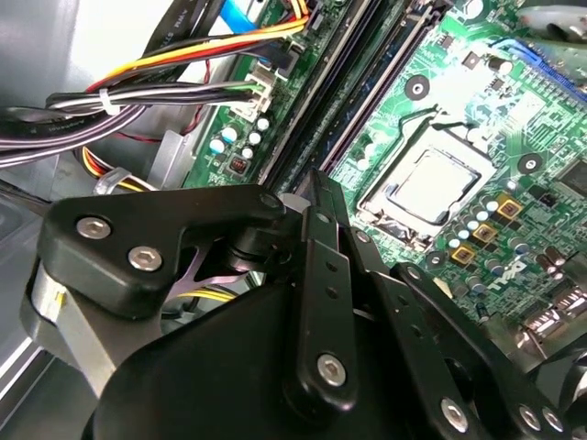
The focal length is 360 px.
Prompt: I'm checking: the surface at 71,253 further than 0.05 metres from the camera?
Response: yes

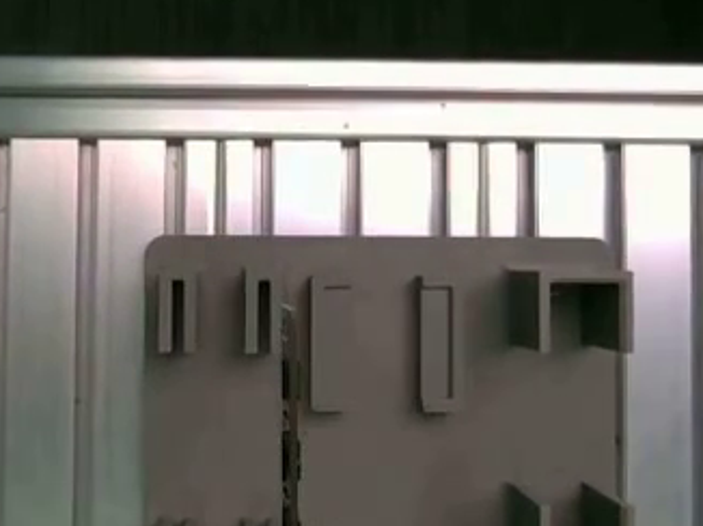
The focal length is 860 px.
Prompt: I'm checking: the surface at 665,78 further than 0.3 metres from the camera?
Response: yes

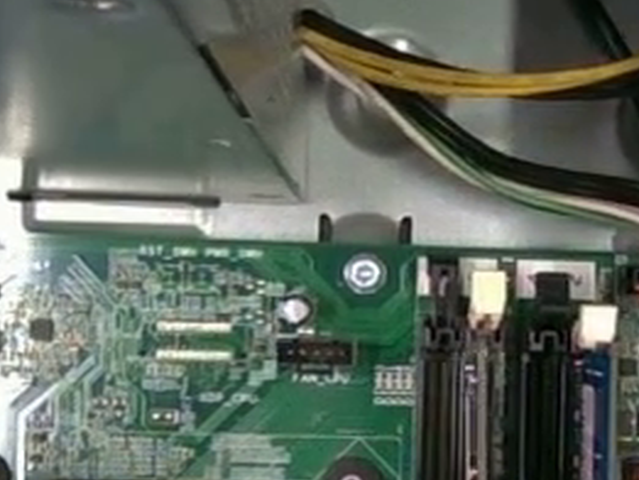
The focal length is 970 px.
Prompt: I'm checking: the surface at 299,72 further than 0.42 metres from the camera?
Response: no

